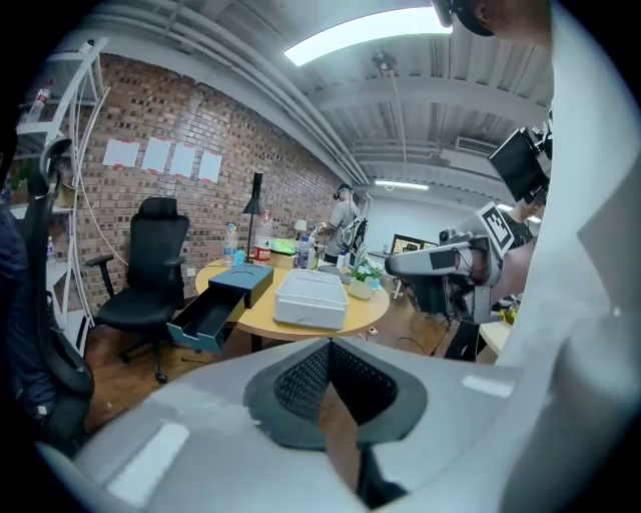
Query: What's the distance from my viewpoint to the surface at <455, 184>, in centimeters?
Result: 271.4 centimeters
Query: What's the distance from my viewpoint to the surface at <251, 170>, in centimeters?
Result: 165.7 centimeters
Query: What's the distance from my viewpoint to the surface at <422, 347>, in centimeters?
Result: 139.6 centimeters
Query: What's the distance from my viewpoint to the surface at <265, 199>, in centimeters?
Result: 197.0 centimeters
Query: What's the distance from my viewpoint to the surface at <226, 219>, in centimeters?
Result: 159.3 centimeters
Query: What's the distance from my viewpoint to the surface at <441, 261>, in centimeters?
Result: 13.9 centimeters
